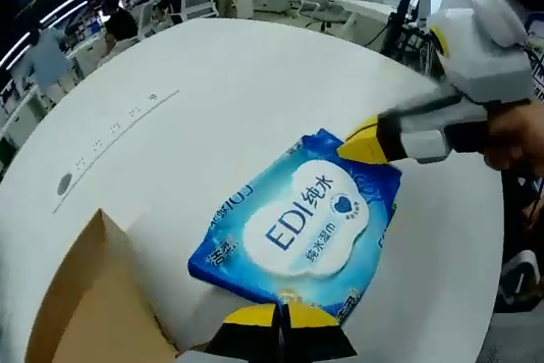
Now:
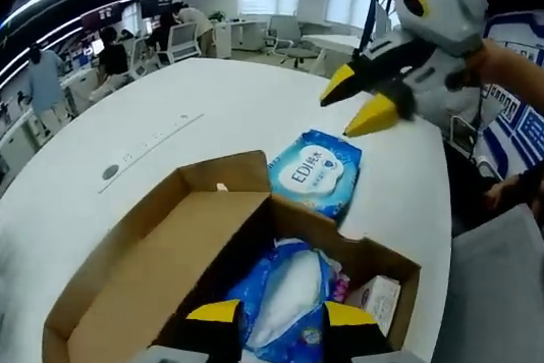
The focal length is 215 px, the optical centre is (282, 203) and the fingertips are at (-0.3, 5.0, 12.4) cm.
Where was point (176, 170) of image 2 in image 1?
[98, 213]
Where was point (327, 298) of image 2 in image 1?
out of view
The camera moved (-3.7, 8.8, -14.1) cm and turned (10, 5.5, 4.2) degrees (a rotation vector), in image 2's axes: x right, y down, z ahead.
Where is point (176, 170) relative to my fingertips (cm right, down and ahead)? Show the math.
In image 1: (98, 213)
Lens distortion: too large to triangulate
Estimated depth ~ 26.4 cm
Right of the camera ~ -14.4 cm
Down from the camera ~ -4.4 cm
From the fingertips = (right, down, depth) - fingertips = (-14.4, -4.4, 26.4) - (-0.3, 5.0, 12.4) = (-14.1, -9.4, 14.0) cm
Between the fingers? no
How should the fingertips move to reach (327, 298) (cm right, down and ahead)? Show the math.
In image 1: out of view, so can't triangulate
Estimated depth ~ 16.6 cm
Right of the camera ~ 3.8 cm
Down from the camera ~ 8.0 cm
From the fingertips = (right, down, depth) - fingertips = (3.8, 8.0, 16.6) - (-0.3, 5.0, 12.4) = (4.1, 3.0, 4.2) cm
Between the fingers? no
